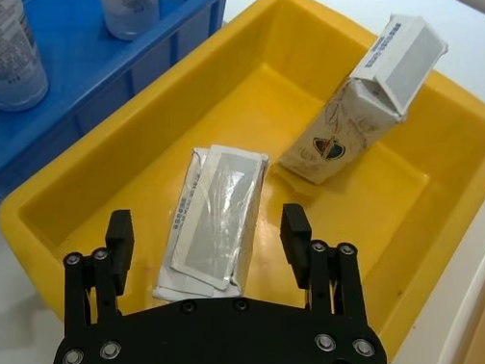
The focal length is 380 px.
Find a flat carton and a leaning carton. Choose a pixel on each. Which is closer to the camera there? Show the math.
Flat carton: pixel (219, 186), depth ≈ 15.4 cm
Leaning carton: pixel (364, 105), depth ≈ 18.3 cm
Depths: 15.4 < 18.3
Closer: flat carton
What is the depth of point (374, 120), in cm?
18.6
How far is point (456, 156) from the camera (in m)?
0.244
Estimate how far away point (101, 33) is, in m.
0.331
